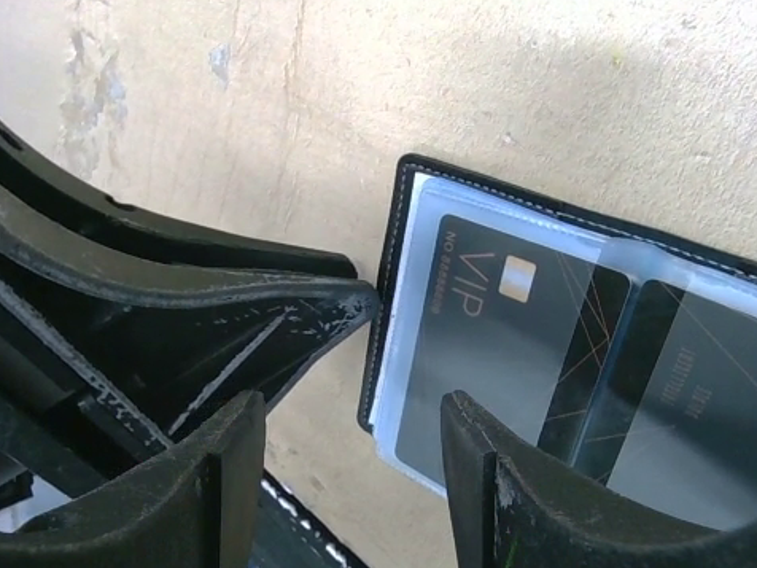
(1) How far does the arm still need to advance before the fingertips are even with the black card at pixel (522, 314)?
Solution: Around 2.8 centimeters forward.
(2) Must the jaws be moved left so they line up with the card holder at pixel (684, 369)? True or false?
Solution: False.
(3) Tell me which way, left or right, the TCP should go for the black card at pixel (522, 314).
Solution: Pretty sure it's right.
